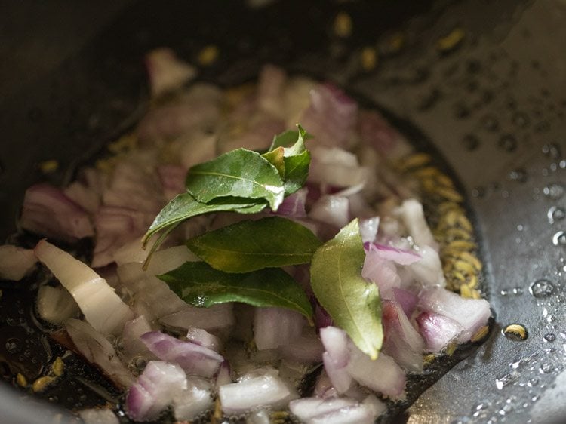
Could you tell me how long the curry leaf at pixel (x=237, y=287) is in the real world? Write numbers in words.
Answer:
three centimetres
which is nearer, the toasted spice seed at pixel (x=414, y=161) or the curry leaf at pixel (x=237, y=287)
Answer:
the curry leaf
